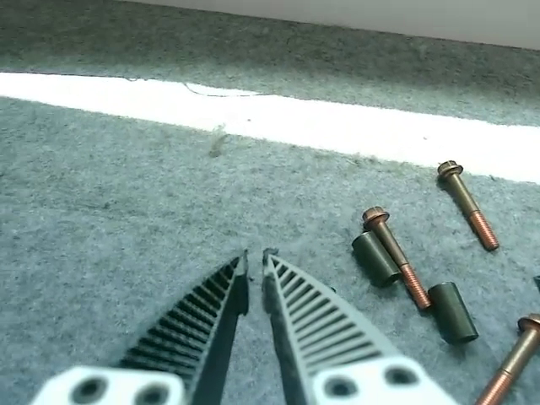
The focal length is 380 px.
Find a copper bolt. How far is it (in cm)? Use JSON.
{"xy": [449, 170], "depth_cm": 29.9}
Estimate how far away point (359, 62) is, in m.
0.403
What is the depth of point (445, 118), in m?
0.358
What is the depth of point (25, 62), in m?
0.370
